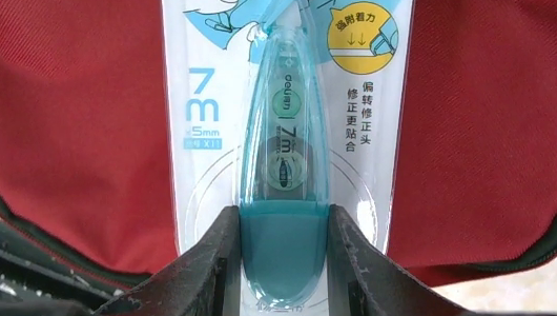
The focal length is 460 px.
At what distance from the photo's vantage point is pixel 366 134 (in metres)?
0.149

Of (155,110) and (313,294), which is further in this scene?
(155,110)

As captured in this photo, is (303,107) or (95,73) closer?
(303,107)

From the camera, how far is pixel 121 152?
21.4 cm

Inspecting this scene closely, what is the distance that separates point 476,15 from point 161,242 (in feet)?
0.533

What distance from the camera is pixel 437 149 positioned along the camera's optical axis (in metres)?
0.174

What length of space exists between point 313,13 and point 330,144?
4.2cm

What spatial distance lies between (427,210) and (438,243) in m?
0.015

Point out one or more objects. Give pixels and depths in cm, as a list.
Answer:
- blister-packed correction tape [286, 94]: 13.2 cm

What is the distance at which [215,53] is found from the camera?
14.4 cm

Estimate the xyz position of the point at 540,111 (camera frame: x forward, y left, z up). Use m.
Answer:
(0.158, -0.095, 0.017)

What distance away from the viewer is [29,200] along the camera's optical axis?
21.1cm

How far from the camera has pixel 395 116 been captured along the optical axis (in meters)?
0.149

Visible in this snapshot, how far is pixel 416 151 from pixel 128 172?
0.428 feet

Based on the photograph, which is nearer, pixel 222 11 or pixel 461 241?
pixel 222 11

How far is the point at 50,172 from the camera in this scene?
212 millimetres

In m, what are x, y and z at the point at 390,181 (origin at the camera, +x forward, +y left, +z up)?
(0.156, -0.039, -0.008)

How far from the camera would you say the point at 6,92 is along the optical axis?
0.206 meters
